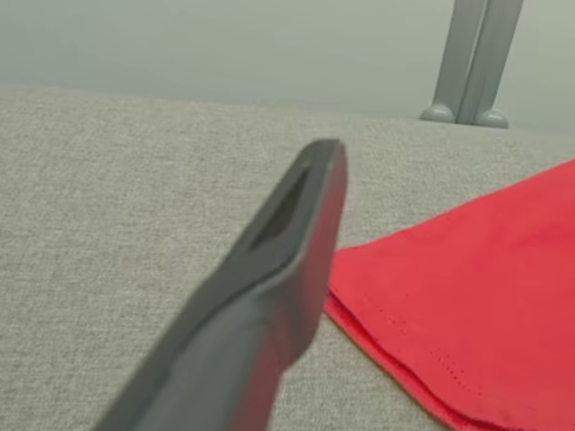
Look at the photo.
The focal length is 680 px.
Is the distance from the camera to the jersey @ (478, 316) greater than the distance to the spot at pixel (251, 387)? Yes
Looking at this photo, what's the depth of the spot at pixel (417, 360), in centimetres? Depth: 25.8 centimetres.
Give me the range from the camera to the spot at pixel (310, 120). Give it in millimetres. Its depth is about 433 millimetres.
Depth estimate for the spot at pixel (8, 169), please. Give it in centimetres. About 35.0 centimetres from the camera.
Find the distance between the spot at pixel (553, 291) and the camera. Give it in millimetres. I'd estimate 295 millimetres.
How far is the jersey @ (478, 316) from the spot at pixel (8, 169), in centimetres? approx 22.8 centimetres
